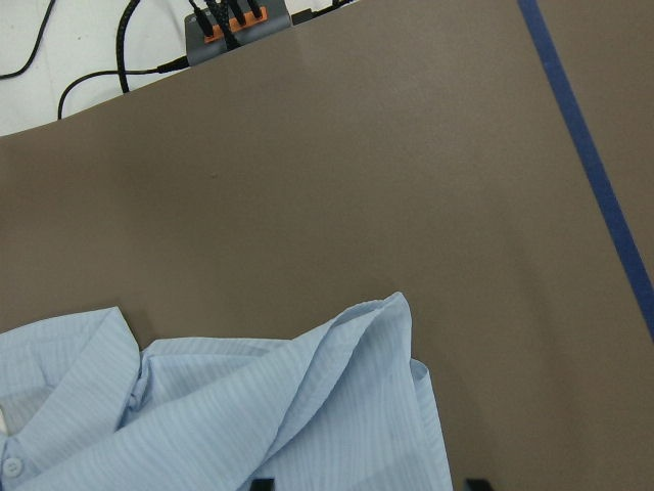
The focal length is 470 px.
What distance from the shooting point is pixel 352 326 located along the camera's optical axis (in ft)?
0.867

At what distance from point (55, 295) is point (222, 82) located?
0.591 feet

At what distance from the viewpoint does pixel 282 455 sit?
272 mm

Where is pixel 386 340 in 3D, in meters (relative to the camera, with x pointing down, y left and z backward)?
(0.054, -0.033, -0.267)

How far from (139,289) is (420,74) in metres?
0.224

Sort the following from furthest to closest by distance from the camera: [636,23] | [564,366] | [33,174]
[33,174] → [636,23] → [564,366]

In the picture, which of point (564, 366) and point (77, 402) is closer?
point (564, 366)

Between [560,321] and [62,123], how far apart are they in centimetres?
34.7

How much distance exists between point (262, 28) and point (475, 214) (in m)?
0.238

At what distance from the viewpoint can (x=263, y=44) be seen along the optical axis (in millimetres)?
314

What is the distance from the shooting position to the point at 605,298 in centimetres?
25.4

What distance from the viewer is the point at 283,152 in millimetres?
301

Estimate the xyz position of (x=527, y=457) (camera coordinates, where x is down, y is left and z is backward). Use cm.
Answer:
(11.3, -10.5, -24.9)

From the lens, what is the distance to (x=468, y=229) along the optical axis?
0.895 feet

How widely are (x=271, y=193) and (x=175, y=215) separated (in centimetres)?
6.6

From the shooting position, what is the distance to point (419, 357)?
0.268m

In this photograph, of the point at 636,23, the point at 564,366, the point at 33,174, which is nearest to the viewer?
the point at 564,366

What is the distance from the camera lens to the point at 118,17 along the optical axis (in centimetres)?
46.3

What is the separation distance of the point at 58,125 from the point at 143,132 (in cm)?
6.7

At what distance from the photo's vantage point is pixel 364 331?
264 millimetres

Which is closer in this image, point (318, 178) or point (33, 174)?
point (318, 178)

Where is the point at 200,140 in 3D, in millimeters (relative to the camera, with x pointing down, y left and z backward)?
(-68, 84, -312)

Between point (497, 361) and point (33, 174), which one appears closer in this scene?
point (497, 361)
